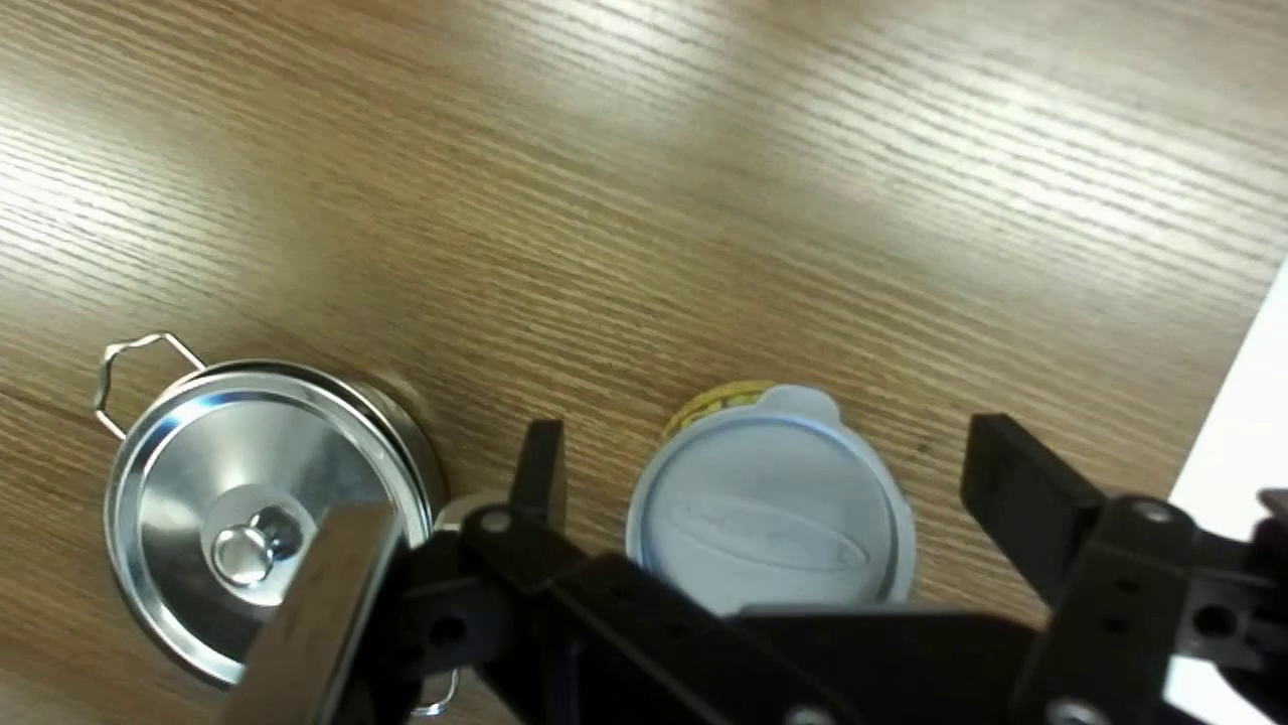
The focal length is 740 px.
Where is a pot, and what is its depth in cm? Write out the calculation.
Position in the image: (252, 463)
Edge pixels: (109, 561), (349, 380)
Apparent size = √((349 − 109)² + (561 − 380)²) = 301 px
Actual size ≈ 9.0 cm
Depth = focal length × actual size / apparent size = 740 × 9.0 / 301 = 22.1 cm
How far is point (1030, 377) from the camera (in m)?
0.227
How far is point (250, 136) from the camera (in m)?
0.247
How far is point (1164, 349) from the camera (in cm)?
22.1
